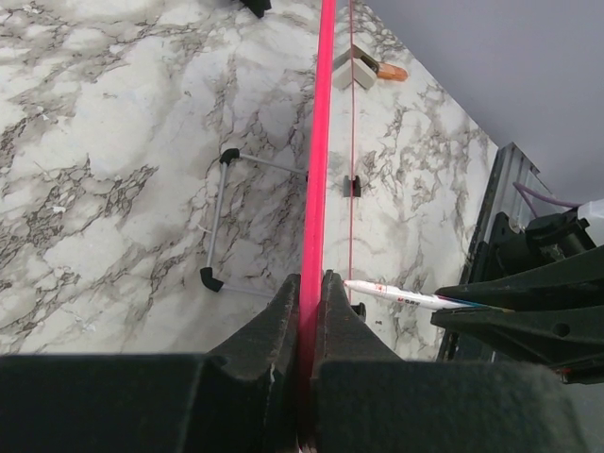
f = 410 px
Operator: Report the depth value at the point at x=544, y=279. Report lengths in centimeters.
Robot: 23.9 centimeters
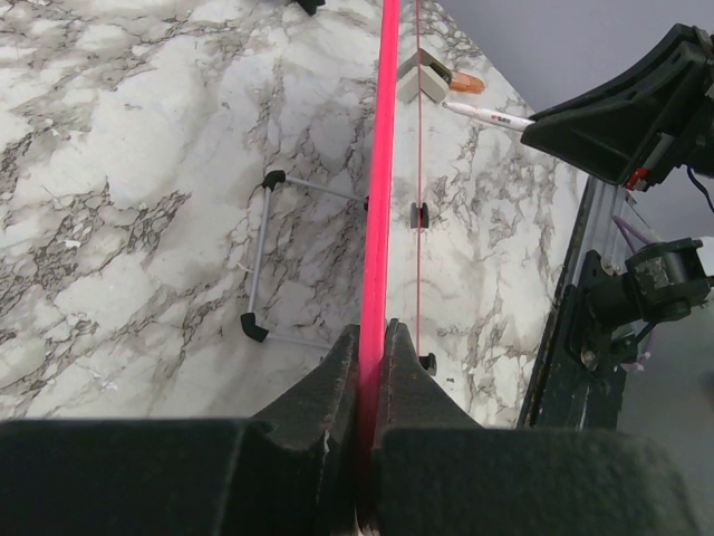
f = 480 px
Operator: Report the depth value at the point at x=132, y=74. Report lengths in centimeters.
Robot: 40.7 centimeters
